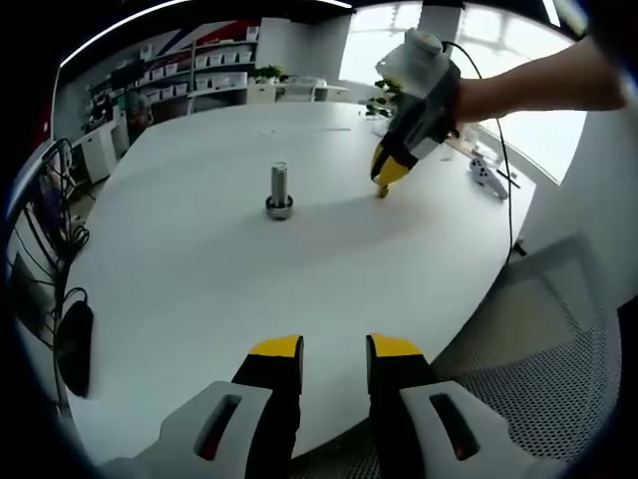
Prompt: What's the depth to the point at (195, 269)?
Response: It's 188 mm away.

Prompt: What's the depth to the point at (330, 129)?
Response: It's 593 mm away.

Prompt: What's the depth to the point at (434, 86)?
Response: It's 150 mm away.

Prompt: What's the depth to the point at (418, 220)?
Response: It's 306 mm away.

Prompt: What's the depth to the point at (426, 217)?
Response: It's 316 mm away.

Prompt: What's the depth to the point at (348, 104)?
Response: It's 1134 mm away.

